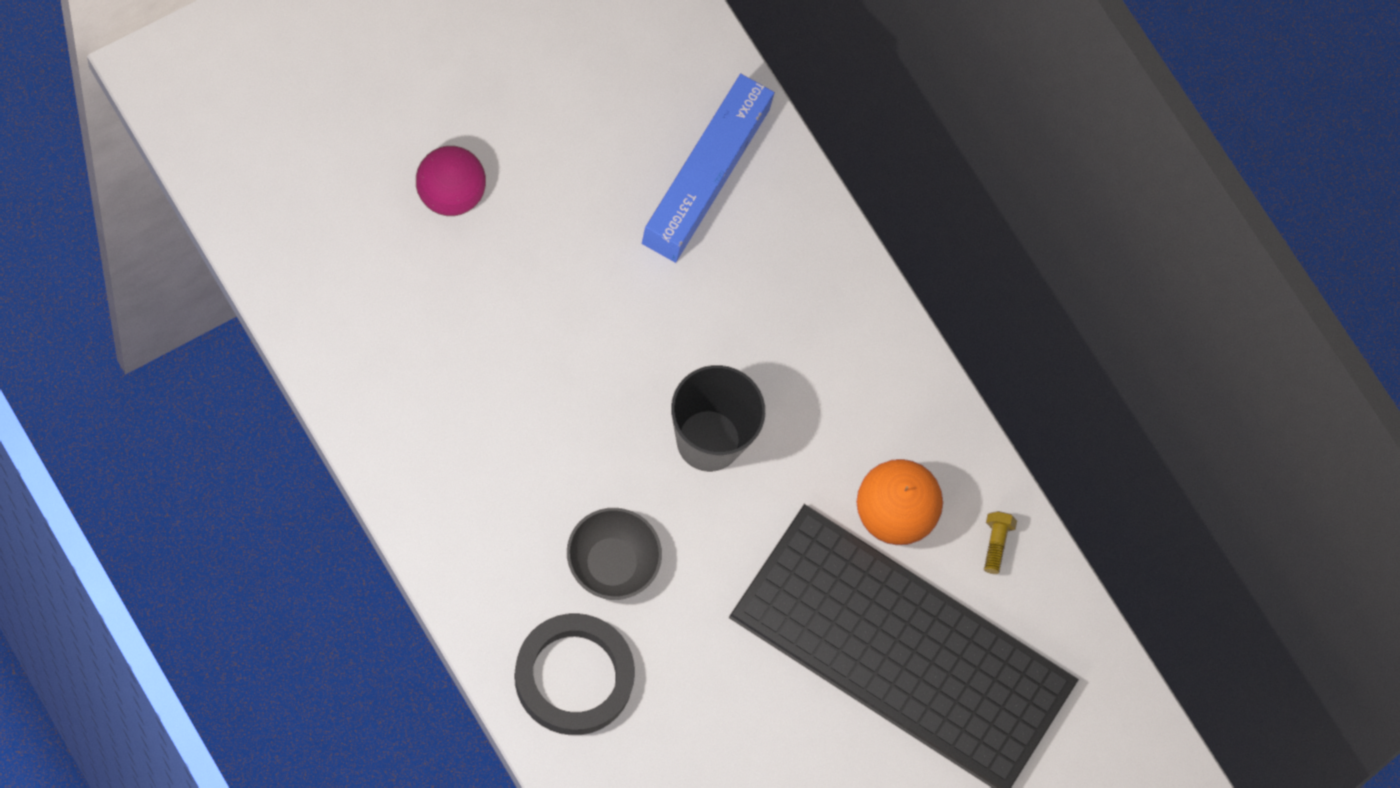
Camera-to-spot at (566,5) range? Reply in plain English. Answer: The spot at (566,5) is at a depth of 3.67 metres.
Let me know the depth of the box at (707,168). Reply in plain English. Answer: From the viewpoint of this photo, the box at (707,168) is 3.58 metres away.
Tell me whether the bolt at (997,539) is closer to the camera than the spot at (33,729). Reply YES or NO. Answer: YES
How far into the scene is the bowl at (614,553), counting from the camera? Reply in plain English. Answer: In this image, the depth of the bowl at (614,553) is roughly 3.50 metres.
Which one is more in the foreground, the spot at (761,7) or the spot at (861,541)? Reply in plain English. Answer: From the camera's viewpoint, the closer of the spot at (761,7) and the spot at (861,541) is the spot at (861,541).
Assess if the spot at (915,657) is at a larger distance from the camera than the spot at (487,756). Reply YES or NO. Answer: NO
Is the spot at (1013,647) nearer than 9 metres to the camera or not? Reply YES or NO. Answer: YES
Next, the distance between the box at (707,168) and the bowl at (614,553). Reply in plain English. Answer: The 3D distance between the box at (707,168) and the bowl at (614,553) comes to 0.38 metres.
